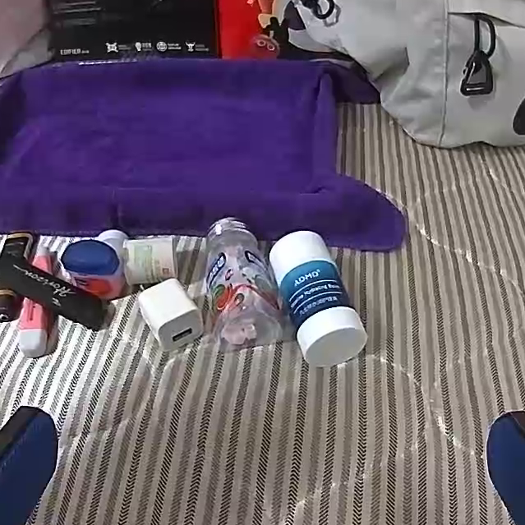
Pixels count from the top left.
<question>If the picture were mirrored vertically, on which side of the white cube charger would the white-capped blue-labelled bottle at [316, 301] show up, right or left?
1) right 2) left</question>
<answer>1)</answer>
<question>Would denying that the white cube charger is to the left of the white-capped blue-labelled bottle at [316, 301] be a mistake?
1) no 2) yes</question>
<answer>2)</answer>
